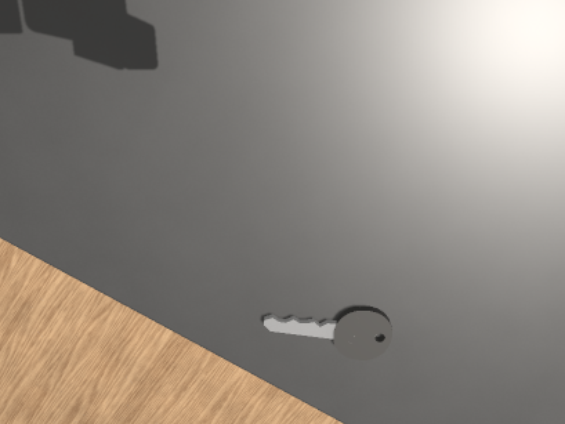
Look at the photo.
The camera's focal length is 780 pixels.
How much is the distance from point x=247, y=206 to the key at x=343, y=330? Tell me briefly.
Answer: Best guess: 2.5in.
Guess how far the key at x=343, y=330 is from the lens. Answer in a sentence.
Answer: I'd say 11.9in.
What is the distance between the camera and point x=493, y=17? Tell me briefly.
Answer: Approximately 10.0in.
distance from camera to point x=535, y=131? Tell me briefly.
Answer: 10.7in.
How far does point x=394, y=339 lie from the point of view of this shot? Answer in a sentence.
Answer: Point x=394, y=339 sits about 12.1in away.
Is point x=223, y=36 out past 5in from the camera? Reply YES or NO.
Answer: YES.
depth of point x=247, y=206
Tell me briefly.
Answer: Depth: 11.2in.
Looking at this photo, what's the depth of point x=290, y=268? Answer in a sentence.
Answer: It's 11.6in away.
